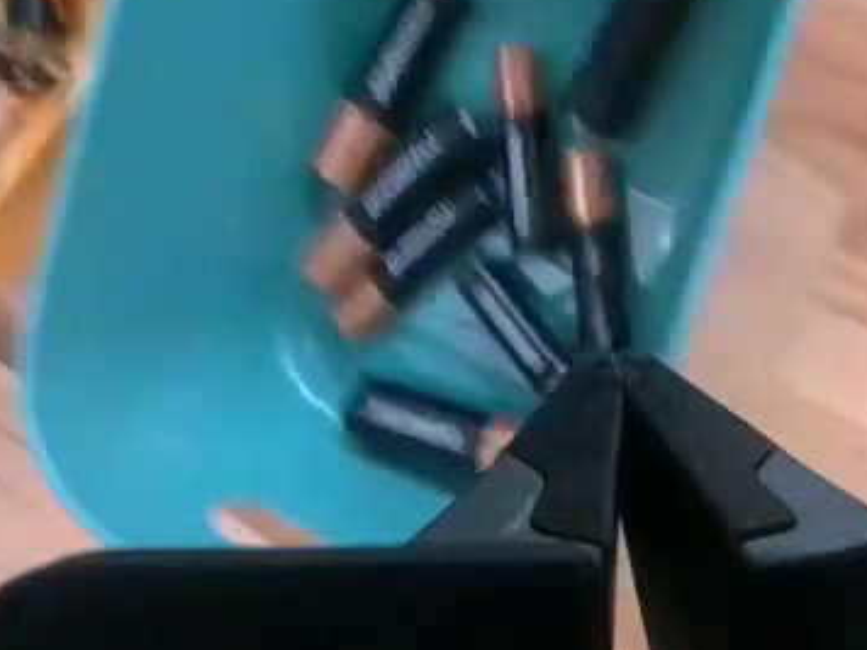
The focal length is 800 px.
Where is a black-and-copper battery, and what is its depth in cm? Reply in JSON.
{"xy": [383, 91], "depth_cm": 16.9}
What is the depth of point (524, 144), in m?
0.157
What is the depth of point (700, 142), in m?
0.155
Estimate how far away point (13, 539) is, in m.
0.222
